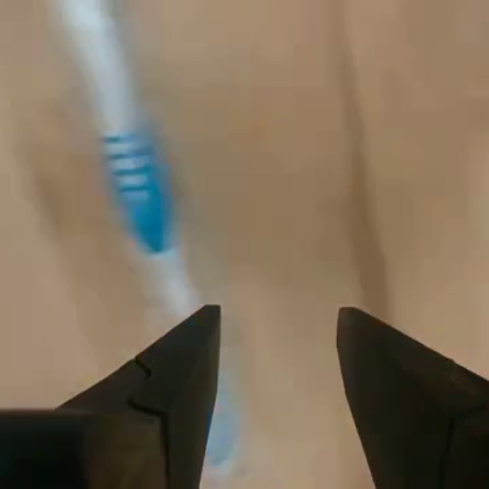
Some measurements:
[INFO] fingertip-to-toothbrush near (136, 169) lateral offset: left 42 millimetres
[INFO] the toothbrush near (136, 169) ahead of fingertips along the gripper's axis: 29 millimetres
